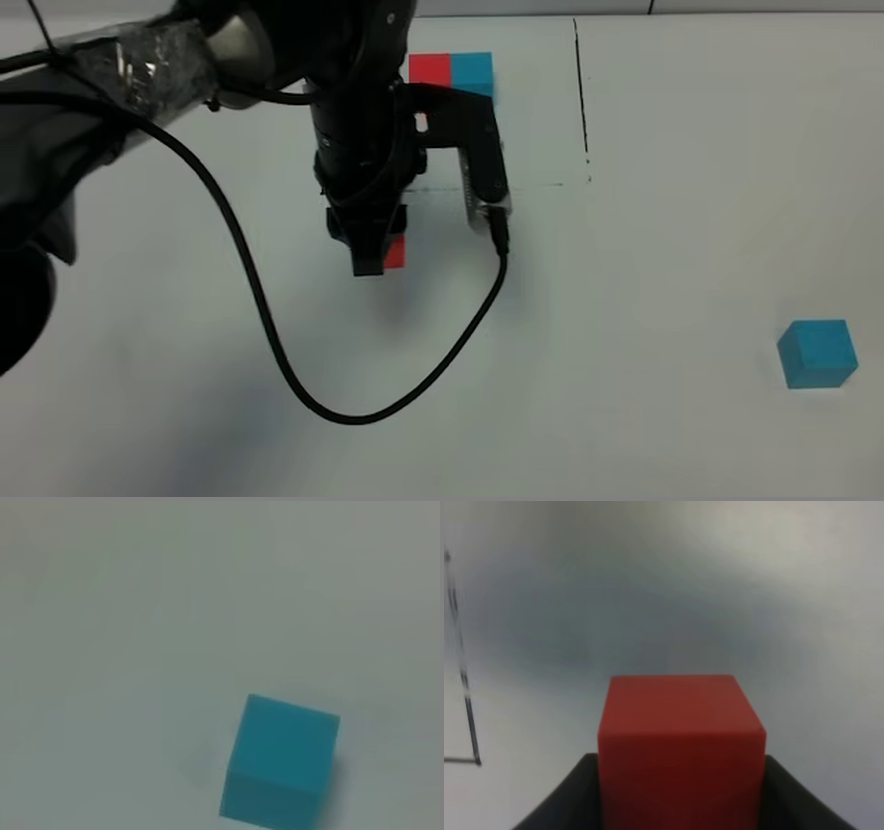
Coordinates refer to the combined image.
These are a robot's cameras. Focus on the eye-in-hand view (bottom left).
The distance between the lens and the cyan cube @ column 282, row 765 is 377 mm.
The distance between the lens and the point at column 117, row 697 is 437 mm.
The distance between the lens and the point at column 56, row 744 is 416 mm.
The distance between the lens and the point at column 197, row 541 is 513 mm.
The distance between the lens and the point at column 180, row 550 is 507 mm.
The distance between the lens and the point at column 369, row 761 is 428 mm.
